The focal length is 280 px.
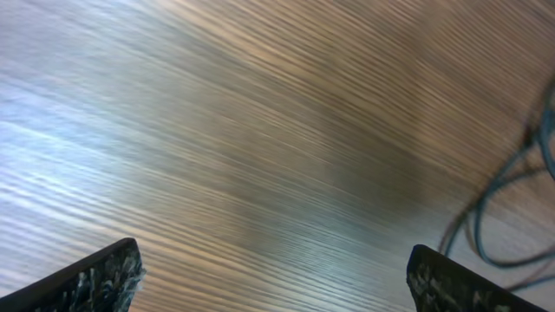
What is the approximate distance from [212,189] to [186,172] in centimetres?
2.0

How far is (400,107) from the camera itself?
0.595 feet

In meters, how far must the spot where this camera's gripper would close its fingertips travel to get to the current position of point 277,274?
0.145

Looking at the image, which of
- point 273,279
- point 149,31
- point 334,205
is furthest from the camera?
point 273,279

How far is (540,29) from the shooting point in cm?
17.2

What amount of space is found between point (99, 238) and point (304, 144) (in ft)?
0.518

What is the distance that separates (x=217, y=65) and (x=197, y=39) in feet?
0.055

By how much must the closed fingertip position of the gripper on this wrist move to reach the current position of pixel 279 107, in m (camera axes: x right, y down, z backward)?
(0.002, -0.064, -0.078)

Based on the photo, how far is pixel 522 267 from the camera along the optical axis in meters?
0.256

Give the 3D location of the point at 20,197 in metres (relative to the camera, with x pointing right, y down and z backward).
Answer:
(-0.164, 0.026, -0.178)

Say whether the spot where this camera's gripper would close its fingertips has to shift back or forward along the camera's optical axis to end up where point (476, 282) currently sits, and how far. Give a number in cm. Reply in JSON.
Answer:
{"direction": "back", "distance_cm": 2.9}

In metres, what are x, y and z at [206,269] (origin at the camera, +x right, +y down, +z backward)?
(-0.055, 0.087, -0.217)

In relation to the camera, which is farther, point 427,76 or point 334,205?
point 334,205

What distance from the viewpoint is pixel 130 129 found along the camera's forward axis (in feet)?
0.552

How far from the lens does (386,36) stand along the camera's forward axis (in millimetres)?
163

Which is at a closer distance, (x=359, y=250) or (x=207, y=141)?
(x=207, y=141)

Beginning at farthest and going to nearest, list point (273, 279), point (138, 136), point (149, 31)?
point (273, 279) → point (138, 136) → point (149, 31)

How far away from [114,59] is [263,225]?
141 mm

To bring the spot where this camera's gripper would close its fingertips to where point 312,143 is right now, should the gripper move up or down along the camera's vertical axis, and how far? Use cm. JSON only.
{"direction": "up", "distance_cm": 4.3}

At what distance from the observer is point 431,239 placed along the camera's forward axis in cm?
23.0

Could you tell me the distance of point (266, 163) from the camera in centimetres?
18.7

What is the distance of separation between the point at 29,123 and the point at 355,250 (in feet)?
0.773

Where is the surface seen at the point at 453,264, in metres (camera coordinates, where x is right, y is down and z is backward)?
(0.048, 0.029, -0.076)

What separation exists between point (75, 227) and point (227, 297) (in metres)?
0.125

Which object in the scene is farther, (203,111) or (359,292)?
(359,292)

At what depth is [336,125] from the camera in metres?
0.182

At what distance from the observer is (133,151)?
17.4 cm
